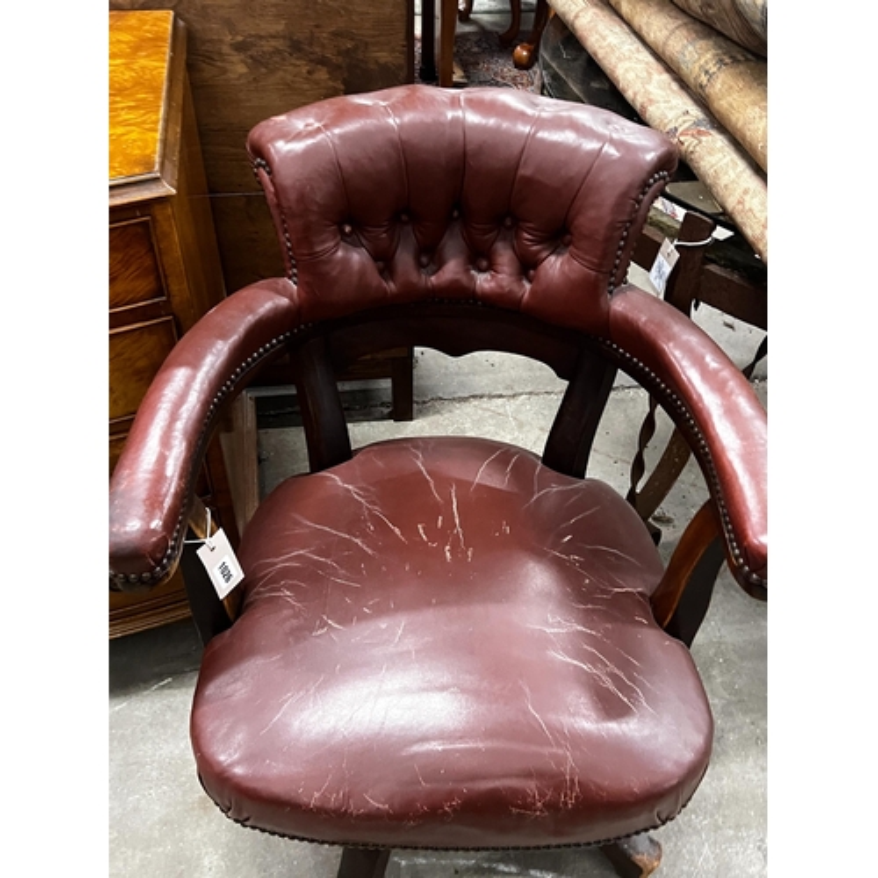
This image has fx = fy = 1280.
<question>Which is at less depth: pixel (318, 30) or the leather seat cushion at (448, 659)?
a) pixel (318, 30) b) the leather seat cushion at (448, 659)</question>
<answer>b) the leather seat cushion at (448, 659)</answer>
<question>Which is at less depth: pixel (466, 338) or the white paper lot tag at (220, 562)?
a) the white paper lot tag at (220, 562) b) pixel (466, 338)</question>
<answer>a) the white paper lot tag at (220, 562)</answer>
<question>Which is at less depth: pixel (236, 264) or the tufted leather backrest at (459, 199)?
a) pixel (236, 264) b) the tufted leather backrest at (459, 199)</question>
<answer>b) the tufted leather backrest at (459, 199)</answer>
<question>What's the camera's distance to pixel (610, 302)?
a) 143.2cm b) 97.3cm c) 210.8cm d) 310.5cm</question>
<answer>a) 143.2cm</answer>
